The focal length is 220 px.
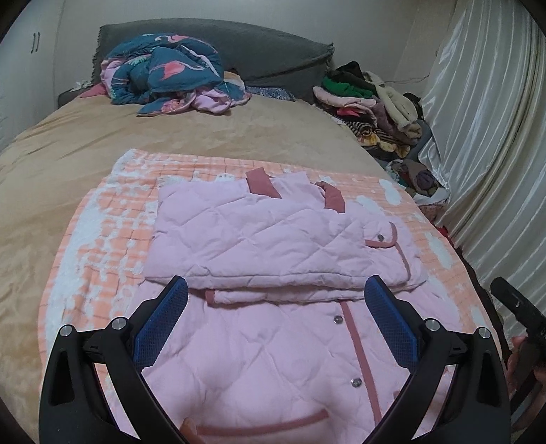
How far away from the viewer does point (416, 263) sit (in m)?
0.38

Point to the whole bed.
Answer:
(205, 135)

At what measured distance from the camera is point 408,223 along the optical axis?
58.7cm

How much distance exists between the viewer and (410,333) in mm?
61

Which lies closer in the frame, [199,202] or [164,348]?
[164,348]

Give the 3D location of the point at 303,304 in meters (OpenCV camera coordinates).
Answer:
(0.042, 0.115, 0.287)

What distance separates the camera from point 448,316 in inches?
11.78

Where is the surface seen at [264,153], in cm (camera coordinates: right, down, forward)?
(-2.8, -22.3, 68.3)

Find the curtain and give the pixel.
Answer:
(487, 135)

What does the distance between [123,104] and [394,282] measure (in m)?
1.37

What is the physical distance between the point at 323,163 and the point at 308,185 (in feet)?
0.94

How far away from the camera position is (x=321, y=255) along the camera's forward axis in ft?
0.98

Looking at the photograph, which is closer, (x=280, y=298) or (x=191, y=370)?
(x=191, y=370)

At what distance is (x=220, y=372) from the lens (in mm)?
190

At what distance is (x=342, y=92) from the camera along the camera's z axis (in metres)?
1.42

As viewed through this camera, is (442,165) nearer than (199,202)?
No

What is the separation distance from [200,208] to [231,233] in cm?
6.7

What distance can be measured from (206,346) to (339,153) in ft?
2.89

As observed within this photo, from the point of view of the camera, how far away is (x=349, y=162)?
83.1cm
